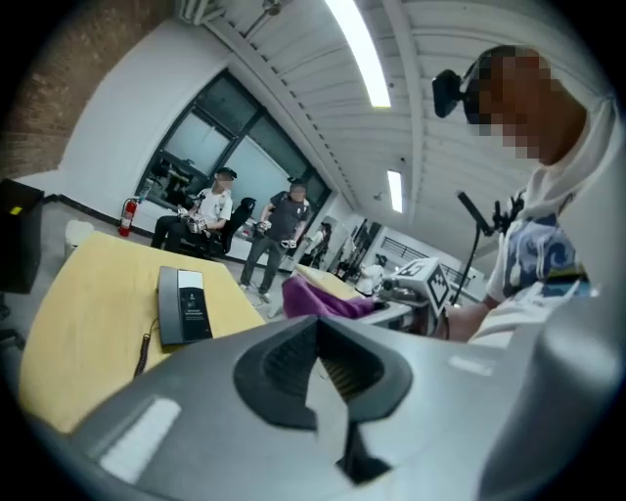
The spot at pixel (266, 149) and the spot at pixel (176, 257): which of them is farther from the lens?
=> The spot at pixel (266, 149).
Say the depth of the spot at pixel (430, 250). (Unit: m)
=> ~3.72 m.
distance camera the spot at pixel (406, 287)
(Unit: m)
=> ~0.21 m.
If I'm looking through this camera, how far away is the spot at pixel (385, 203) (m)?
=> ~3.22 m.
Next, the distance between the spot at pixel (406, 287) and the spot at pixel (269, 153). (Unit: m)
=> ~2.90 m.
